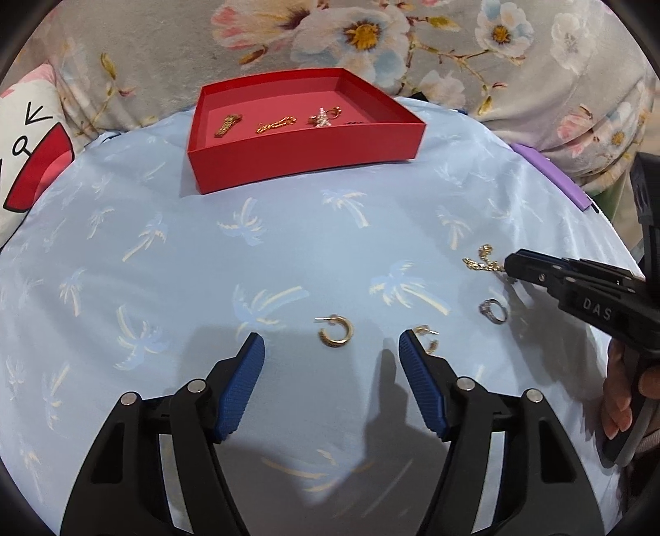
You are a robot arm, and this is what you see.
Question: Can you tell how far the surface at (x=487, y=242) is from the camera?
A) 11.6 centimeters B) 6.7 centimeters C) 34.6 centimeters D) 20.1 centimeters
Answer: D) 20.1 centimeters

Question: Let me know the depth of the surface at (x=431, y=422).
A) 1.6 centimeters B) 3.3 centimeters C) 6.8 centimeters D) 13.9 centimeters
Answer: C) 6.8 centimeters

Question: I want to know how far the surface at (x=272, y=351) is from the camera.
A) 12.5 centimeters B) 4.5 centimeters C) 20.8 centimeters D) 7.5 centimeters
Answer: A) 12.5 centimeters

Question: Tell me the distance from the camera to the surface at (x=402, y=391).
A) 11.6 centimeters B) 18.3 centimeters
Answer: A) 11.6 centimeters

Question: What's the depth to the surface at (x=331, y=476)?
A) 8.5 centimeters B) 14.9 centimeters C) 26.2 centimeters
Answer: A) 8.5 centimeters

